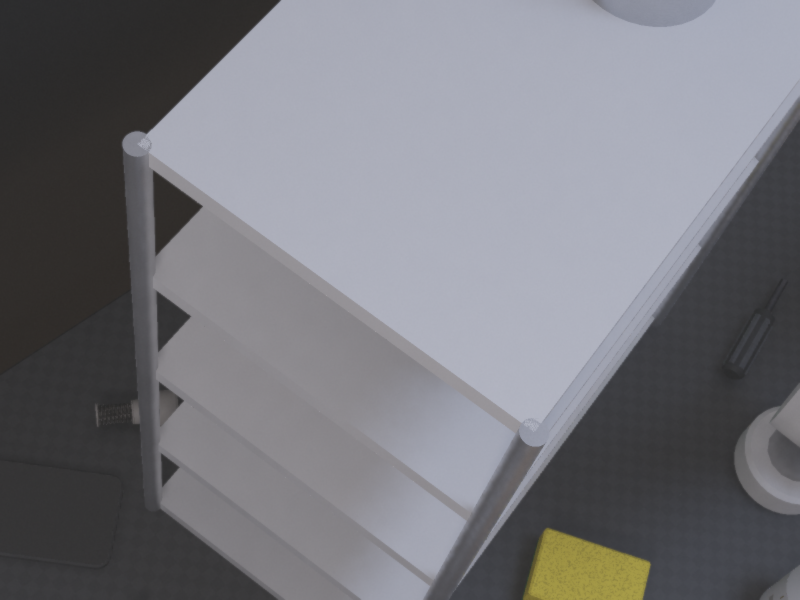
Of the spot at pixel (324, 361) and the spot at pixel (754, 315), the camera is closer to the spot at pixel (324, 361).
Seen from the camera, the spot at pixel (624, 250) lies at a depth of 0.74 m.
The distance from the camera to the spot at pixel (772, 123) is 0.95 m.
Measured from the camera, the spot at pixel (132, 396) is 1.26 m away.
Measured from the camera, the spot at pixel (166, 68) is 1.27 m away.
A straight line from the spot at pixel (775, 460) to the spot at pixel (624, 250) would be 0.58 m long.
